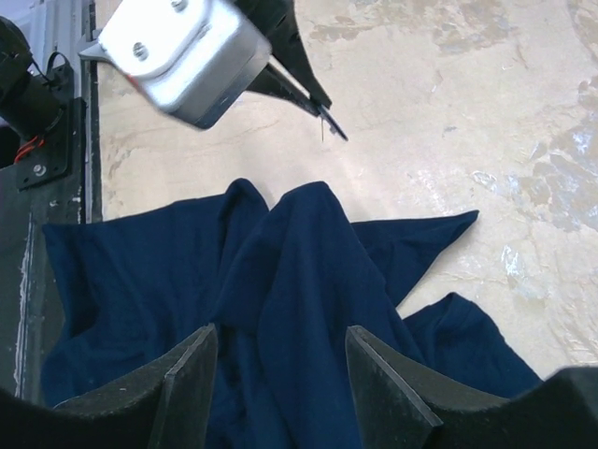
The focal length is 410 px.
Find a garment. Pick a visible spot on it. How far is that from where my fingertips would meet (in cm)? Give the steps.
Where the fingertips would meet: pixel (281, 329), depth ≈ 14.6 cm
Garment: pixel (296, 261), depth ≈ 25.5 cm
Forward = object depth − fingertip depth = 25.5 − 14.6 = 10.9 cm
Right of the fingertips ≈ 0.8 cm
Down from the fingertips ≈ -1.6 cm
Total distance = √(forward² + right² + down²) = √(10.9² + 0.8² + (-1.6)²) = 11.0 cm
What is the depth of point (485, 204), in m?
0.346
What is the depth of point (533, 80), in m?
0.387
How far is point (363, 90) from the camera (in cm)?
43.2
